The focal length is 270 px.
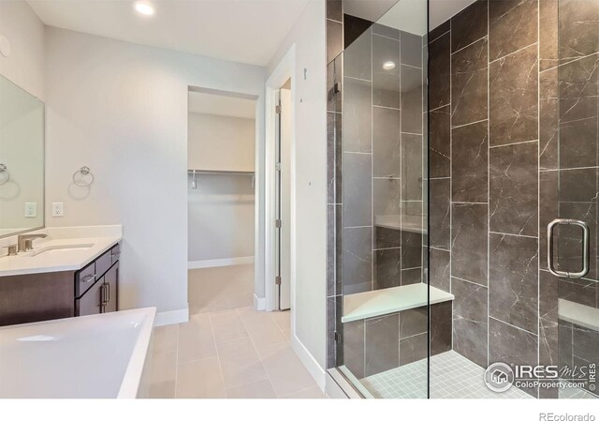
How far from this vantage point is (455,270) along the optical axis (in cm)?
220

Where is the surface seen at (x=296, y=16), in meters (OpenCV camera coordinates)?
(-0.03, -1.53, 2.13)

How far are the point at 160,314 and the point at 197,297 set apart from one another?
0.75m

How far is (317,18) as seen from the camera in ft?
6.09

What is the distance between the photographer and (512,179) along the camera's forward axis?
1.82 meters

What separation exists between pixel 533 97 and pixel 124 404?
102 inches

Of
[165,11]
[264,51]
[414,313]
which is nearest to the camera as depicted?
[414,313]

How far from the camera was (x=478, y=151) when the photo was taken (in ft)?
6.61

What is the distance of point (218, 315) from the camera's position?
2.87 m

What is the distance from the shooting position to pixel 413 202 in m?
1.62

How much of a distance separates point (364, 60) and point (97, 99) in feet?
7.61

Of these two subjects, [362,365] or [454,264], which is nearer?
[362,365]

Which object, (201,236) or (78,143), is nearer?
(78,143)

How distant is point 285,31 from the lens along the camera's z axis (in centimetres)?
233

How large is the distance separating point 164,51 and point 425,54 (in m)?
2.38

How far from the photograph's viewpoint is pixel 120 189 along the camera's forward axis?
250 cm

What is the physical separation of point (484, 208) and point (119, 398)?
2.34 metres

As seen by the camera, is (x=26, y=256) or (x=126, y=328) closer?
(x=126, y=328)

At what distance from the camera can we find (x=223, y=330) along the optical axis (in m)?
2.55

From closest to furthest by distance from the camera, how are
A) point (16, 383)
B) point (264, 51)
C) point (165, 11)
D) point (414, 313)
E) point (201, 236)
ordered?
1. point (16, 383)
2. point (414, 313)
3. point (165, 11)
4. point (264, 51)
5. point (201, 236)

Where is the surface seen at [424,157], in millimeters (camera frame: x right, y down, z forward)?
(710, -303, 1533)

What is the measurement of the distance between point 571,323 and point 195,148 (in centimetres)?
484

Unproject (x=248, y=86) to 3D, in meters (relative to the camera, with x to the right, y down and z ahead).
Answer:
(-0.55, -1.34, 2.93)
